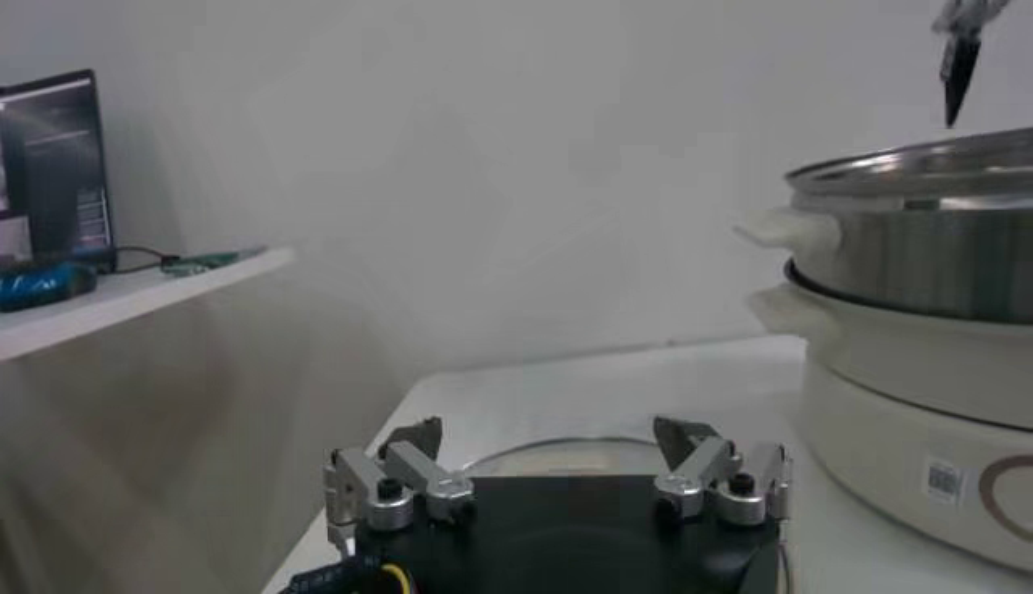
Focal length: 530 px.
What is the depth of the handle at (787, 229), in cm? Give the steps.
Physical size: about 5.8 cm
Endpoints: (749, 222), (839, 240)
Apparent size = sqrt((839 - 749)^2 + (240 - 222)^2) = 92 px
Depth = focal length * physical size / apparent size = 530 * 5.8 / 92 = 33.4 cm
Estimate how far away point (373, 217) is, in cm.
72.4
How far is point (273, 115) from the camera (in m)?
0.707
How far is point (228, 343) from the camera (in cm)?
80.7
